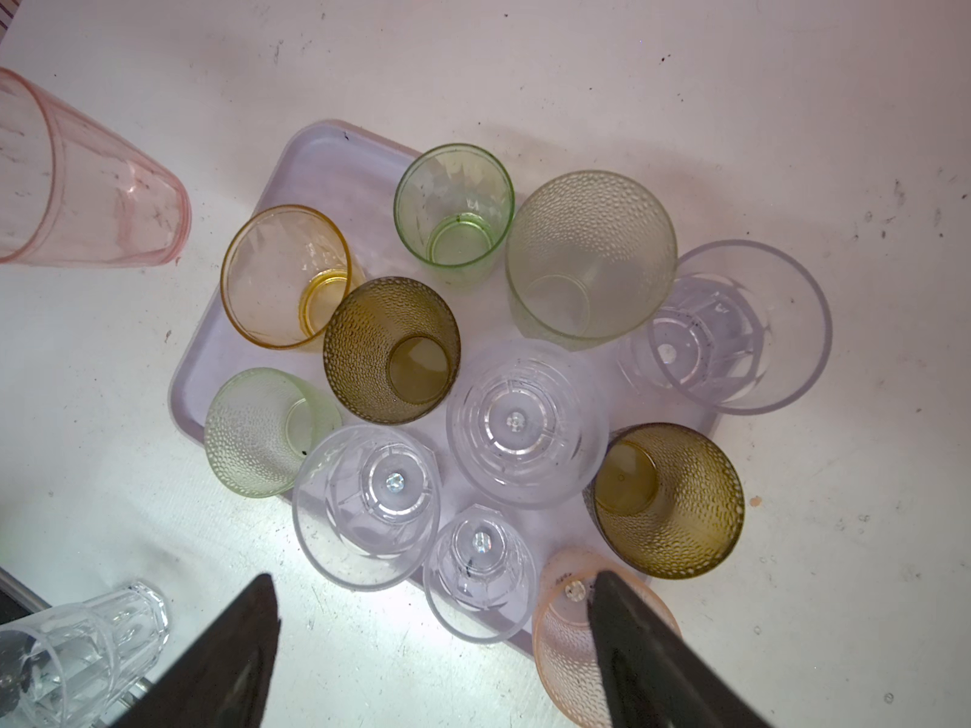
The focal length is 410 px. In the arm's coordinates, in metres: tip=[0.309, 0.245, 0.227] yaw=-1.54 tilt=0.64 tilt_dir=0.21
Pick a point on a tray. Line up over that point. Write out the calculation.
Tray: at (340, 170)
Spot straight below the gripper: (471, 486)
Error right in the image ≈ -0.111 m
Error up in the image ≈ 0.244 m
Image right, in the arm's axes = (cos(yaw), sin(yaw)) = (cos(-1.54), sin(-1.54)) = (0.031, -1.000)
Image up, in the arm's axes = (-sin(yaw), cos(yaw)) = (1.000, 0.031)
Move = error right · image right + error up · image up = -0.111 · (0.031, -1.000) + 0.244 · (1.000, 0.031) = (0.241, 0.119) m
New position = tip + move = (0.309, 0.245) + (0.241, 0.119) = (0.550, 0.364) m
Length of the move = √(0.241² + 0.119²) = 0.269 m
Lined up before the move (within 0.02 m)? 0.269 ≥ 0.02, so no
